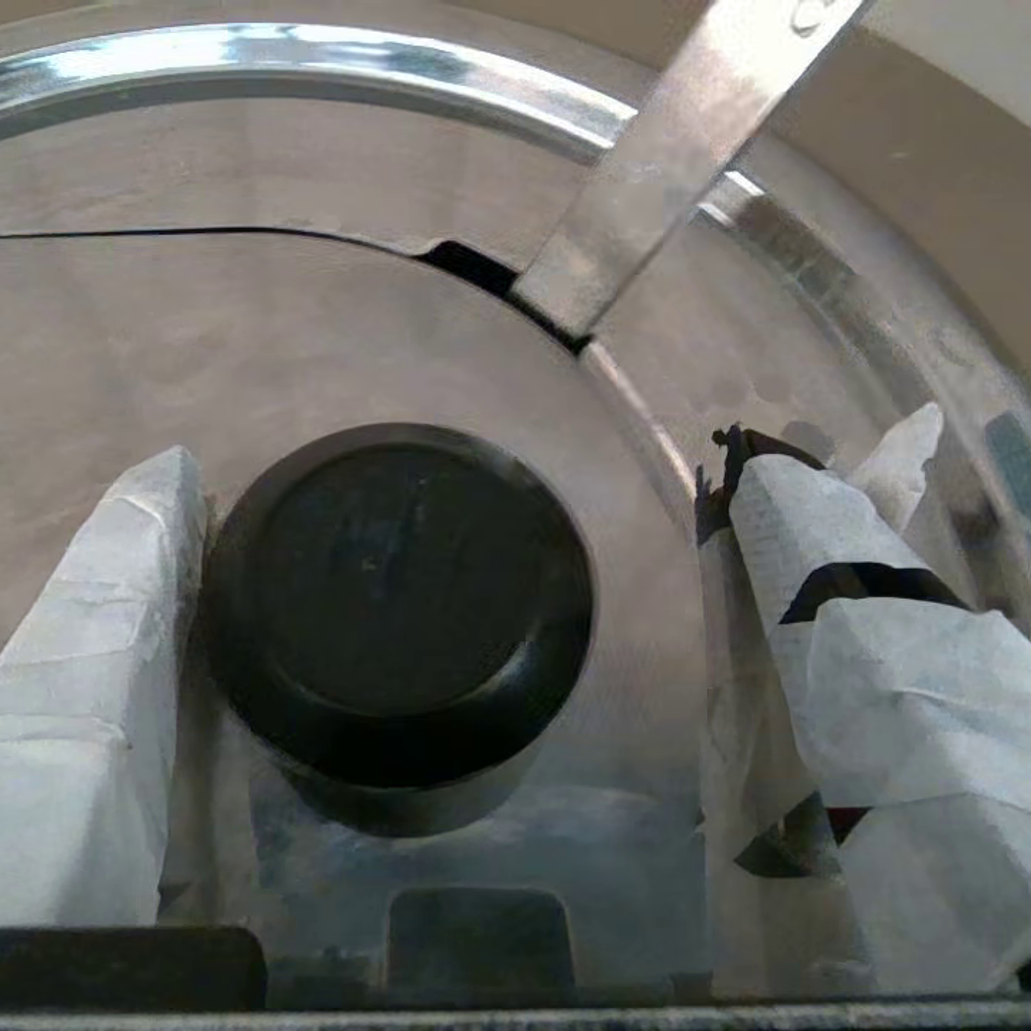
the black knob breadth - 4.4 centimeters
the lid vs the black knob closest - the black knob
